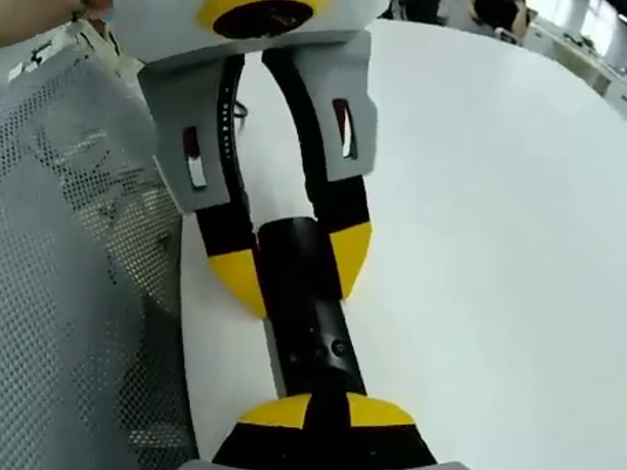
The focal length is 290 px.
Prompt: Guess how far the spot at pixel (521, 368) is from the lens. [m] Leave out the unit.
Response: 0.127

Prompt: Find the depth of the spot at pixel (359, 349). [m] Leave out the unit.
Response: 0.143

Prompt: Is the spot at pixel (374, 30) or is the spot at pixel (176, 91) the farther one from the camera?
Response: spot at pixel (374, 30)

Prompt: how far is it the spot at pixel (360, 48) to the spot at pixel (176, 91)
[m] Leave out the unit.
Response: 0.073

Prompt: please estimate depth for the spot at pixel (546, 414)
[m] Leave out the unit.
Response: 0.106

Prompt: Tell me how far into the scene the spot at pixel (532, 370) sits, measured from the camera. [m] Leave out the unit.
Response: 0.125

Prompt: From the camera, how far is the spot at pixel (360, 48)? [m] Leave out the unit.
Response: 0.098

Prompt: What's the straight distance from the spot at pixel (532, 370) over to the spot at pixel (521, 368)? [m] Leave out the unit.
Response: 0.009

